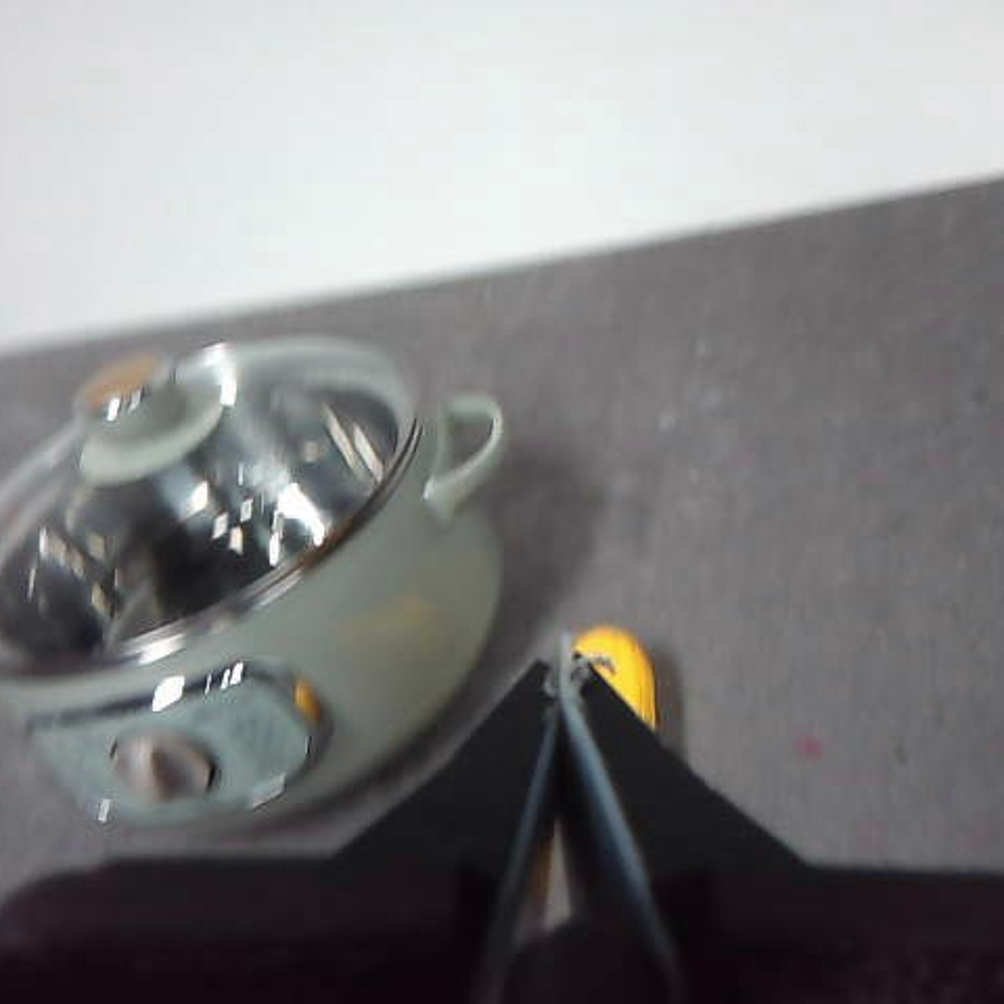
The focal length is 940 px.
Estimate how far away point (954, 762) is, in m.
0.385
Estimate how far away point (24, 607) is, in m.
0.455
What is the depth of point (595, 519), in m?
0.557
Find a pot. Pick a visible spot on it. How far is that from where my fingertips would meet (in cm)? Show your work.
Where the fingertips would meet: pixel (578, 725), depth ≈ 12.3 cm
Pot: pixel (254, 674), depth ≈ 37.3 cm
Ahead = object depth − fingertip depth = 37.3 − 12.3 = 25.0 cm
Right of the fingertips ≈ -12.6 cm
Down from the fingertips ≈ 4.0 cm
Total distance = √(ahead² + right² + down²) = √(25.0² + (-12.6)² + 4.0²) = 28.3 cm
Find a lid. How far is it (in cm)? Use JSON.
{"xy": [170, 496], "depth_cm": 53.1}
